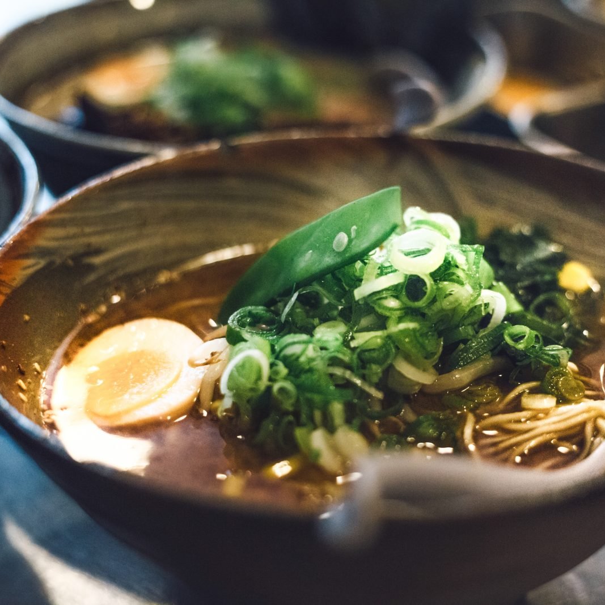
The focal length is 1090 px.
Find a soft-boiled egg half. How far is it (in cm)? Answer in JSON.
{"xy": [125, 388], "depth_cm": 29.7}
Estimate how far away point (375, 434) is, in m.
0.278
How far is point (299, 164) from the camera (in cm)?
34.7
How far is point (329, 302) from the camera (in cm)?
29.5
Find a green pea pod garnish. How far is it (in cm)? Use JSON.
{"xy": [318, 249], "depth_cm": 29.7}
